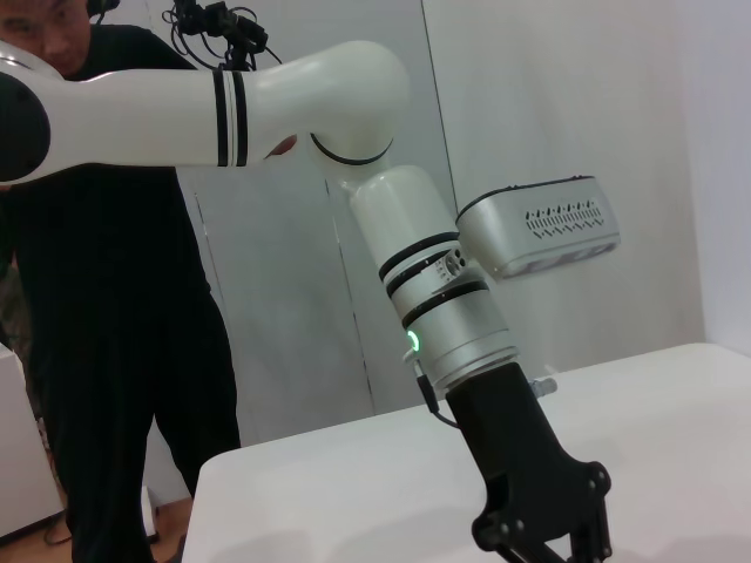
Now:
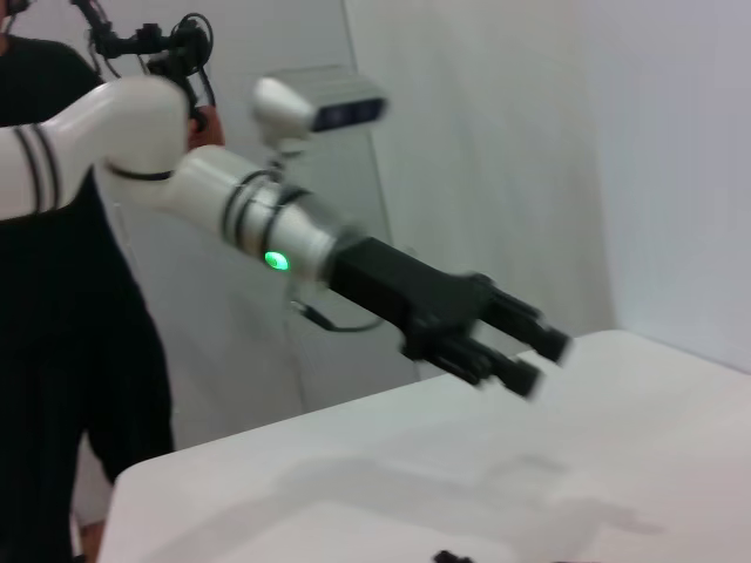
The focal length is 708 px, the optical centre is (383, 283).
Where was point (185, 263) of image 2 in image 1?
[259, 255]
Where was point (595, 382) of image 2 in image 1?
[685, 399]
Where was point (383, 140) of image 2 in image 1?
[457, 136]
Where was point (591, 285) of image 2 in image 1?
[676, 293]
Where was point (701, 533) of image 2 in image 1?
out of view
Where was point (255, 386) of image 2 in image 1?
[322, 379]
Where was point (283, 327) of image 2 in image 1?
[351, 322]
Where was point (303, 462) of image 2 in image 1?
[378, 466]
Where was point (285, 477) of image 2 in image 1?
[361, 480]
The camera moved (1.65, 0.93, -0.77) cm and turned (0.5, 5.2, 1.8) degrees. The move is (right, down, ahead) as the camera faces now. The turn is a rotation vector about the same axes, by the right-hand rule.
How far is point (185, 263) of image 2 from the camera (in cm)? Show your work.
Same point in image 1: (259, 255)
Lens distortion: small
Corrected for the turn = (259, 255) rotated by (-0.5, -5.2, -1.8) degrees = (191, 266)
Parallax in x = 191 - 185 = 6 px, too small to triangulate
Estimated depth ≈ 200.4 cm
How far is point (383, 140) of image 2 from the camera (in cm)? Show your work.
Same point in image 1: (457, 136)
Lens distortion: small
Corrected for the turn = (457, 136) rotated by (-0.5, -5.2, -1.8) degrees = (388, 142)
Parallax in x = 388 - 383 = 5 px, too small to triangulate
Estimated depth ≈ 204.1 cm
